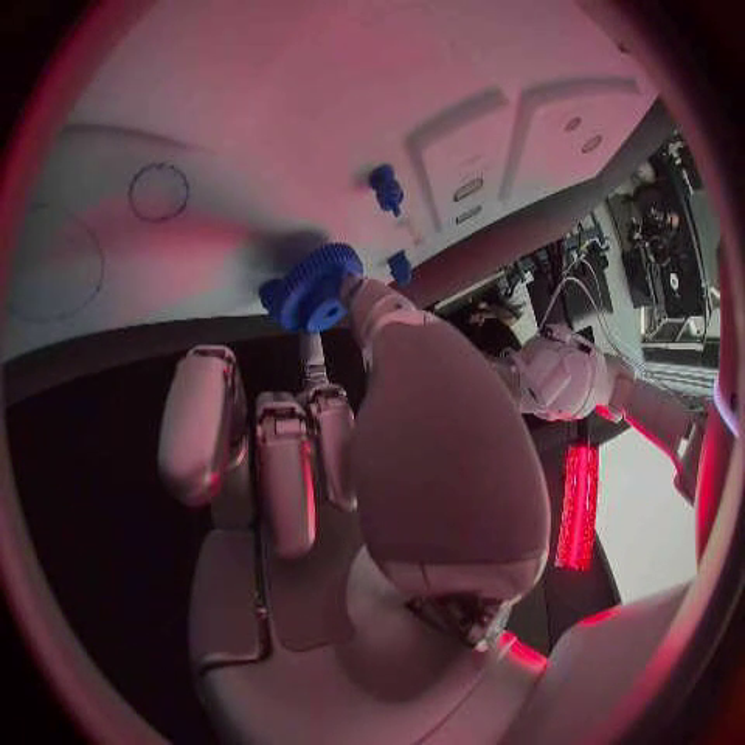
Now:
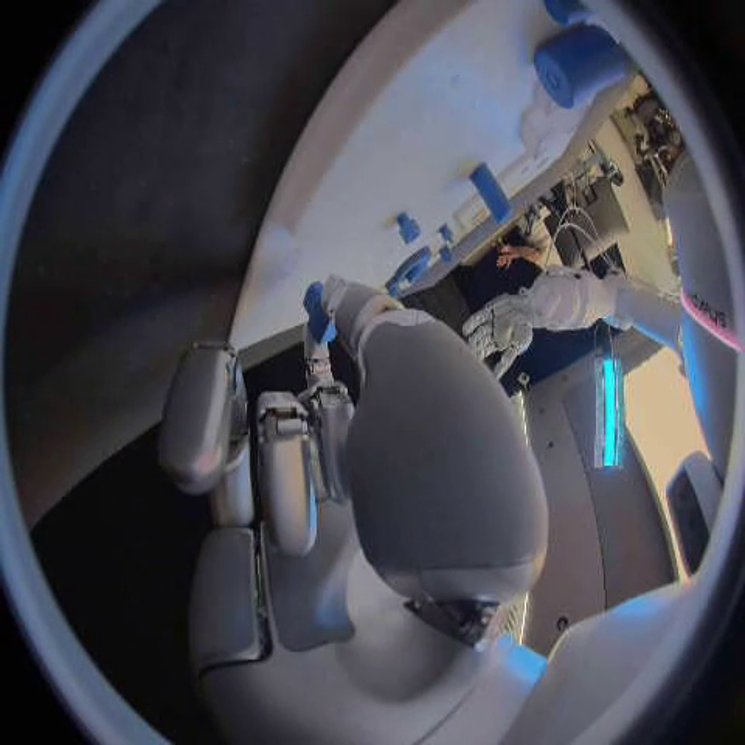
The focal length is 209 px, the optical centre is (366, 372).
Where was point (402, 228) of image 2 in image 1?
moved
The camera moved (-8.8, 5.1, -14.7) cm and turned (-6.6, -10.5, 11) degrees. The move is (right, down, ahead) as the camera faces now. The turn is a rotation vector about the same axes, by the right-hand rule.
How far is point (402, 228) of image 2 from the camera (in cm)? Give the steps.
Match in image 1: it moved, so can't triangulate
Estimated depth ~ 11.6 cm
